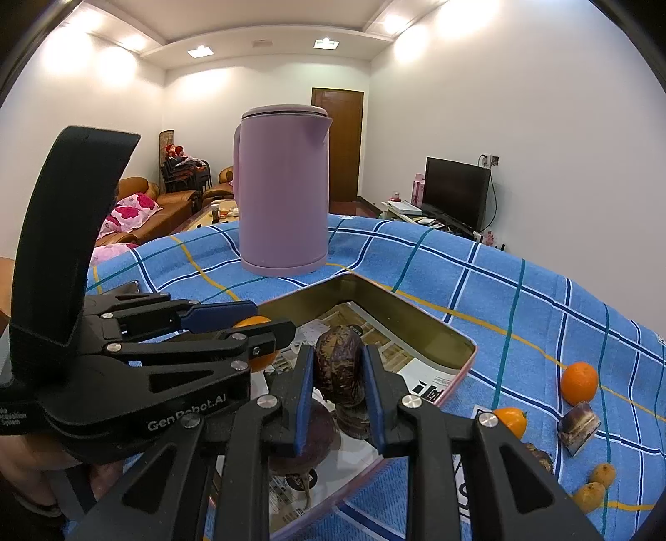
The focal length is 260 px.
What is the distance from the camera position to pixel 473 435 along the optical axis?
2.46 inches

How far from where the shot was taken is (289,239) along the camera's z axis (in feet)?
1.068

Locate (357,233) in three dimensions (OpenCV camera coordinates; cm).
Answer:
(3.5, -8.7, 40.8)

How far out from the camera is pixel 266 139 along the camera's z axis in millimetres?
261

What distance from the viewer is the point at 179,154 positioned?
3.047 meters

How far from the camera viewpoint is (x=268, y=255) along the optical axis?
1.092ft

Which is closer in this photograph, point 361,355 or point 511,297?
point 361,355

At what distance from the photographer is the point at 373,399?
0.082 meters

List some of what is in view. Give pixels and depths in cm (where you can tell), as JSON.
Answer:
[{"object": "dark purple-brown fruit", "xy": [339, 364], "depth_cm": 10.7}, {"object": "cut dark fruit", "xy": [579, 423]}]

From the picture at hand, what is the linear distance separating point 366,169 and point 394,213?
211.1 cm

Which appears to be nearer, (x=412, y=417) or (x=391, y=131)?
(x=412, y=417)

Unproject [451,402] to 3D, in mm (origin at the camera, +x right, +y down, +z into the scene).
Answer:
(93, 94, 176)

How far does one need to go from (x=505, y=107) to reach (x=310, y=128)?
1.751 m

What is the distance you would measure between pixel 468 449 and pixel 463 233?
1.752m

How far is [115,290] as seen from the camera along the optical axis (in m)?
0.258

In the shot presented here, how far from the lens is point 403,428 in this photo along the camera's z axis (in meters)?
0.070

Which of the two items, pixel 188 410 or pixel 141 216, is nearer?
pixel 188 410

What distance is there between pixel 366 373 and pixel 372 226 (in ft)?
1.099
